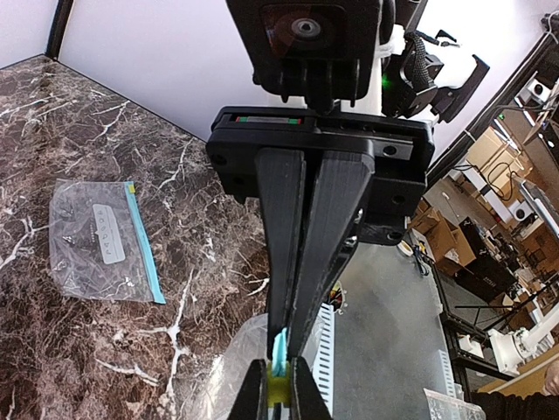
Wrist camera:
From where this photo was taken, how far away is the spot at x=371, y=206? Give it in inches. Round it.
6 in from the camera.

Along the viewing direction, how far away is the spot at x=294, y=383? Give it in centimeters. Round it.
That's 7 cm.

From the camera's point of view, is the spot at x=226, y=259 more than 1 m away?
No

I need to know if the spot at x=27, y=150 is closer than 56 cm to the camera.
Yes

